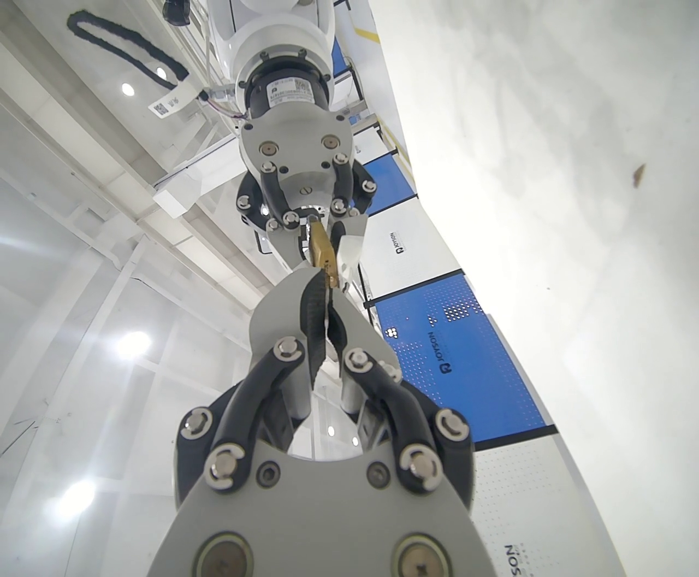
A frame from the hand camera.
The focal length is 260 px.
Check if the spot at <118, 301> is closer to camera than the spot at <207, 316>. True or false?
True
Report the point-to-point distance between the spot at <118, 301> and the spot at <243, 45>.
I'd say 384 centimetres.
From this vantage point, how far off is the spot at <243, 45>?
Looks like 17 centimetres.
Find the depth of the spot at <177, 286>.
I'd estimate 394 centimetres.
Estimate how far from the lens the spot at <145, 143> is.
Somewhere near 393 centimetres.
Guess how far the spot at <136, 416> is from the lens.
It's roughly 297 centimetres from the lens.
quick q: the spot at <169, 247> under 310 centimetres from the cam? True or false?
False
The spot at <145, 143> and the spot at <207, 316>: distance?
Roughly 291 centimetres.
